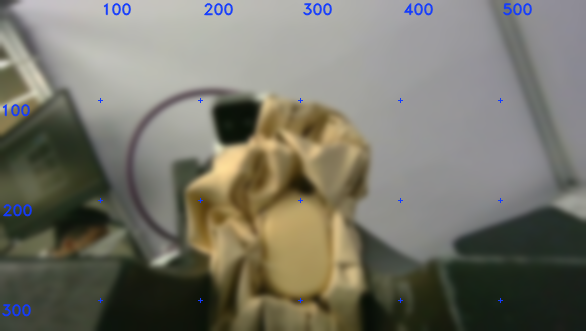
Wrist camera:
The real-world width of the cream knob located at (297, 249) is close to 0.7 inches.
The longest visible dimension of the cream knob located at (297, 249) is 1.1 inches.
